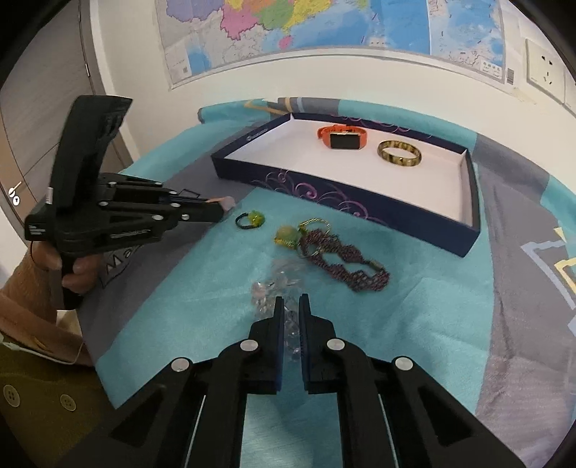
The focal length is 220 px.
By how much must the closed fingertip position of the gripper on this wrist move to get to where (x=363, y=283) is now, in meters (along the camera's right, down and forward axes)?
(0.049, -0.013, 0.014)

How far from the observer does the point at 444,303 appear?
0.399 ft

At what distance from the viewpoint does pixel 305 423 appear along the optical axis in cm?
9.1

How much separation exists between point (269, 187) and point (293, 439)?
0.221 metres

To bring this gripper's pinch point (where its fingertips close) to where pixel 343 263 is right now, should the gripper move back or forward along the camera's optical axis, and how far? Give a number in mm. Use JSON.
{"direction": "forward", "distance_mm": 29}

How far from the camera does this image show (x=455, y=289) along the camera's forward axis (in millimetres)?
126

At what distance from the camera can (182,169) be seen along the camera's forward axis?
1.039 feet

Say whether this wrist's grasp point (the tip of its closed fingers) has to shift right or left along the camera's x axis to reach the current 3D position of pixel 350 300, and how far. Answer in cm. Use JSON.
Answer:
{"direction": "right", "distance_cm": 3.9}

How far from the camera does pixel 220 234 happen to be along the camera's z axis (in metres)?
0.197

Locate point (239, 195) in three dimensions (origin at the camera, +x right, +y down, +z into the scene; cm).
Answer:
(-5.6, -5.9, 23.5)

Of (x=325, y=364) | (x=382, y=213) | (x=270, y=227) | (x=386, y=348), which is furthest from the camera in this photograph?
(x=270, y=227)

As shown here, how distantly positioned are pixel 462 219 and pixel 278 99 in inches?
16.53

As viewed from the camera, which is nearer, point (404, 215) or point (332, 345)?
point (332, 345)

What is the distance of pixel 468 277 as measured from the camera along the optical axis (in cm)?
12.9

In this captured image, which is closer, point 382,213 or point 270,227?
point 382,213

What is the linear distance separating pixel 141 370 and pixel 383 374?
0.156m

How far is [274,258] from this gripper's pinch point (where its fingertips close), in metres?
0.052

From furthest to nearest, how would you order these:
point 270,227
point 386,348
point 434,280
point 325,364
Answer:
1. point 270,227
2. point 434,280
3. point 386,348
4. point 325,364

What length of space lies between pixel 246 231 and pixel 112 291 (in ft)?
0.508

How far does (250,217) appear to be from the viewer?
0.644 feet

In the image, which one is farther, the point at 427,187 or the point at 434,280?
the point at 427,187

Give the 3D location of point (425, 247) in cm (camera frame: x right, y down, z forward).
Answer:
(11.0, -0.1, 15.5)

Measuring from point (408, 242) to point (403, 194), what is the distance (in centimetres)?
6.6

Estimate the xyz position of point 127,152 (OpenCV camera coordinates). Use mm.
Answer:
(-1049, -618, 1040)

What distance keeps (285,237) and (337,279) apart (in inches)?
2.08

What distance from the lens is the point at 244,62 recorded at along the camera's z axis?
0.377 meters

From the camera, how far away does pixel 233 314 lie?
0.468 feet
